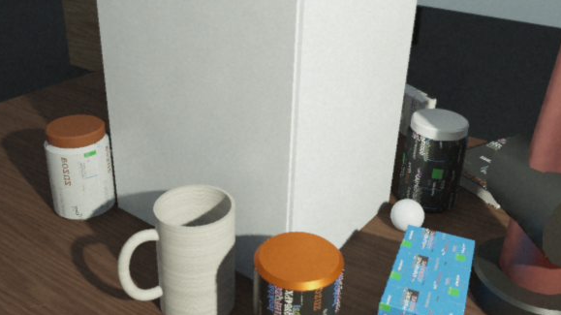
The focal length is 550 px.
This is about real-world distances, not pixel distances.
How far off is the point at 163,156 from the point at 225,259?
158 millimetres

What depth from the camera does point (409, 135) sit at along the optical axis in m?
0.690

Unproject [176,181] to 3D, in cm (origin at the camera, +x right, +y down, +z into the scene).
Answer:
(-11.4, 2.6, 61.3)

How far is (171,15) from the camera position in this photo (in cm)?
52.3

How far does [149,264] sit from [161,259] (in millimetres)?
109

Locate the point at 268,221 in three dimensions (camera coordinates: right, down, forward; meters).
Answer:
(-0.011, 0.062, 0.545)

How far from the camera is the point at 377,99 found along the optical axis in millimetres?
602

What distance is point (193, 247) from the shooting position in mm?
487

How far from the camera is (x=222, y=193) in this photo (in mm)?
533

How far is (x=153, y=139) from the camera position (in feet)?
2.003

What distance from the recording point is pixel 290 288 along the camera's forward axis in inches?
16.75

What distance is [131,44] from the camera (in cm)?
57.5

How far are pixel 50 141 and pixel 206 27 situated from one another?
252mm

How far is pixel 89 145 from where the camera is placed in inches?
25.17

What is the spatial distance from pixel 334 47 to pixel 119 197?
35.4 cm

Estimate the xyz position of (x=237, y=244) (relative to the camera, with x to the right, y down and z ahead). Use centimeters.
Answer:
(-4.5, 9.1, 58.7)
